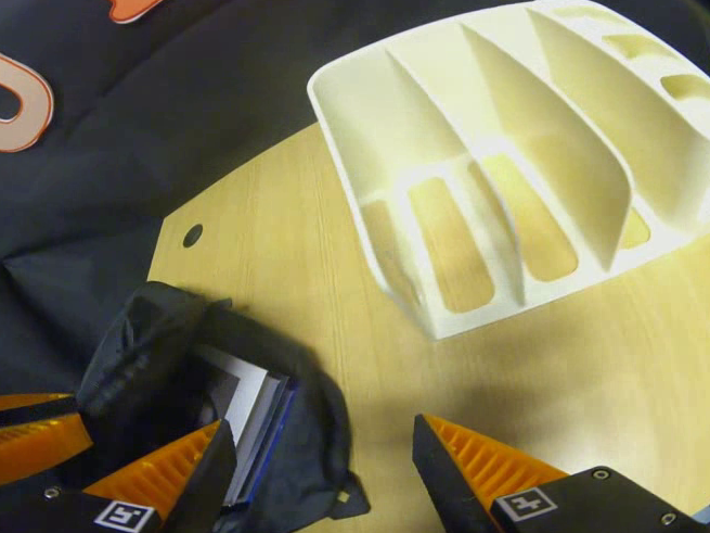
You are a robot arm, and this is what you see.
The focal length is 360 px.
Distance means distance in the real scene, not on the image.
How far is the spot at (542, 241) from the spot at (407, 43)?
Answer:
~23.6 cm
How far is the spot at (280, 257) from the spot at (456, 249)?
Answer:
~24.1 cm
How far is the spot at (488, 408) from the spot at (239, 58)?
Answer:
~59.5 cm
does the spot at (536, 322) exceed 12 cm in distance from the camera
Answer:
Yes
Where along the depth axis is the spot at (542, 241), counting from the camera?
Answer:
~28.2 cm
